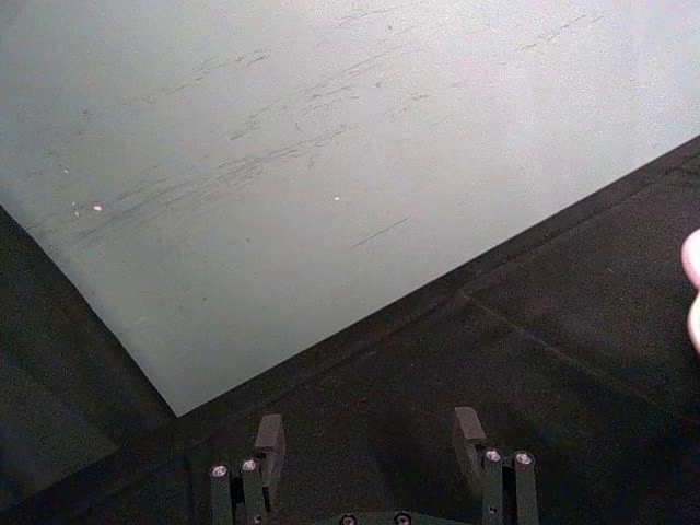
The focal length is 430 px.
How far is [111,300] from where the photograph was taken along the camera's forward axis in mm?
654

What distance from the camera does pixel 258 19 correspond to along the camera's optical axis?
60.5cm

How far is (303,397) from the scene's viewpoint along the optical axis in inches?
14.84

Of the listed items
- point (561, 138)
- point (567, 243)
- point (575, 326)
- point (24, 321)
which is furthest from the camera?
point (561, 138)

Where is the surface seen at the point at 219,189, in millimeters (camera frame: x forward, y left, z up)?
(658, 202, 101)

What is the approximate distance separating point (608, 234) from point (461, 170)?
0.397 metres

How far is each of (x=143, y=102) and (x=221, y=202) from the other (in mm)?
173

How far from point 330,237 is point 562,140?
0.506 metres

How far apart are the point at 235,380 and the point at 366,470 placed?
0.521 metres

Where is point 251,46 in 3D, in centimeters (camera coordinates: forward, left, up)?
(61.2, 14.4, 30.0)

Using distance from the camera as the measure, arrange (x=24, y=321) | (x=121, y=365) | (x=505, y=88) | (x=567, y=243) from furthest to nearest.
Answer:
(x=505, y=88) > (x=121, y=365) > (x=24, y=321) > (x=567, y=243)

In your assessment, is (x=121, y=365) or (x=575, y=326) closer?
(x=575, y=326)

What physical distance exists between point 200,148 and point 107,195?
0.146 metres

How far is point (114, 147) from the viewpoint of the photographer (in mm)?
595

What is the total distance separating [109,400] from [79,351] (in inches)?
3.46

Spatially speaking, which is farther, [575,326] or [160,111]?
[160,111]

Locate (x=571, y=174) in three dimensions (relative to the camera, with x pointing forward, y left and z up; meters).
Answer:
(0.883, -0.452, 0.168)

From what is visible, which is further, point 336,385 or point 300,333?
point 300,333

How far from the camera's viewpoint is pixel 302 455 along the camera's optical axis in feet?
1.058

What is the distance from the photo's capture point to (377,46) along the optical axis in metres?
0.672

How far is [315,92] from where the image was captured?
2.171ft

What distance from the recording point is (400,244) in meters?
0.793

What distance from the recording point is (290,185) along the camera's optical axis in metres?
0.692
